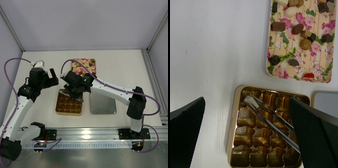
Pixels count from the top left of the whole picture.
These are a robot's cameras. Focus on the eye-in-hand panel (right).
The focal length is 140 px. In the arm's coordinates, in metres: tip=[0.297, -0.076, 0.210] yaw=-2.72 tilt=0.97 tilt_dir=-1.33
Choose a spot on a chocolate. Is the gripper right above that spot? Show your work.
Chocolate: at (297, 28)
Spot straight below the gripper: (226, 97)
Error right in the picture ≈ 0.187 m
Error up in the picture ≈ 0.186 m
Picture right, in the arm's axes = (cos(yaw), sin(yaw)) = (cos(-2.72), sin(-2.72)) = (-0.912, -0.409)
Picture up, in the arm's axes = (-sin(yaw), cos(yaw)) = (0.409, -0.912)
Move = error right × picture right + error up × picture up = 0.187 × (-0.912, -0.409) + 0.186 × (0.409, -0.912) = (-0.094, -0.246) m
New position = tip + move = (0.297, -0.076) + (-0.094, -0.246) = (0.203, -0.322) m
Distance to move = √((-0.094)² + (-0.246)²) = 0.263 m
Lined up (within 0.02 m)? 0.263 ≥ 0.02, so no
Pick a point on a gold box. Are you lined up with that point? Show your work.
Gold box: at (233, 122)
Spot straight below the gripper: (226, 97)
Error right in the picture ≈ 0.012 m
Error up in the picture ≈ -0.054 m
Picture right, in the arm's axes = (cos(yaw), sin(yaw)) = (cos(-2.72), sin(-2.72)) = (-0.912, -0.409)
Picture up, in the arm's axes = (-sin(yaw), cos(yaw)) = (0.409, -0.912)
Move = error right × picture right + error up × picture up = 0.012 × (-0.912, -0.409) + (-0.054) × (0.409, -0.912) = (-0.033, 0.044) m
New position = tip + move = (0.297, -0.076) + (-0.033, 0.044) = (0.264, -0.032) m
Distance to move = √((-0.033)² + 0.044²) = 0.055 m
Lined up (within 0.02 m)? 0.055 ≥ 0.02, so no
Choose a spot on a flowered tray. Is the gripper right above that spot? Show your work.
Flowered tray: at (302, 63)
Spot straight below the gripper: (226, 97)
Error right in the picture ≈ 0.212 m
Error up in the picture ≈ 0.096 m
Picture right, in the arm's axes = (cos(yaw), sin(yaw)) = (cos(-2.72), sin(-2.72)) = (-0.912, -0.409)
Picture up, in the arm's axes = (-sin(yaw), cos(yaw)) = (0.409, -0.912)
Move = error right × picture right + error up × picture up = 0.212 × (-0.912, -0.409) + 0.096 × (0.409, -0.912) = (-0.154, -0.174) m
New position = tip + move = (0.297, -0.076) + (-0.154, -0.174) = (0.143, -0.250) m
Distance to move = √((-0.154)² + (-0.174)²) = 0.232 m
Lined up (within 0.02 m)? 0.232 ≥ 0.02, so no
